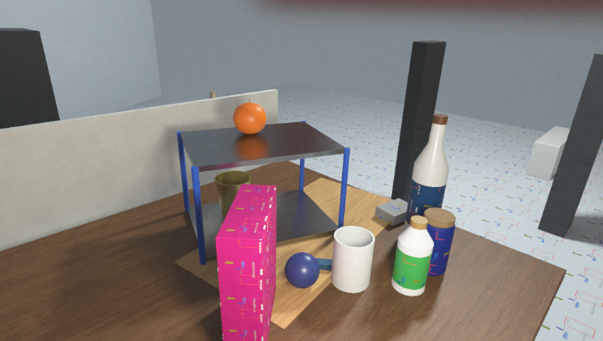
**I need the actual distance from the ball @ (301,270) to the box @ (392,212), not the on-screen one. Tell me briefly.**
Straight-line distance, the ball @ (301,270) to the box @ (392,212): 36.5cm.

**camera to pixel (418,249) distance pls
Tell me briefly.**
Seen from the camera, pixel (418,249) lies at a depth of 65.9cm.

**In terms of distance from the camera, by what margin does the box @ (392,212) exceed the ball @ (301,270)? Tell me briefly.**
Subtracting the depth of the ball @ (301,270) from that of the box @ (392,212) gives 26.9cm.

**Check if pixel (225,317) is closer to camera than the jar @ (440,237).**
Yes

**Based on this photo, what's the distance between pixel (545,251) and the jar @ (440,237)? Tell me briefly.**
Pixel (545,251) and the jar @ (440,237) are 174.9cm apart.

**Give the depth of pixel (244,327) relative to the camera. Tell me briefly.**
Pixel (244,327) sits 52.4cm from the camera.

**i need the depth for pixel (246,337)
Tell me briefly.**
From the viewpoint of this photo, pixel (246,337) is 53.0cm away.

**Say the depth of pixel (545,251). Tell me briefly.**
From the viewpoint of this photo, pixel (545,251) is 204.0cm away.

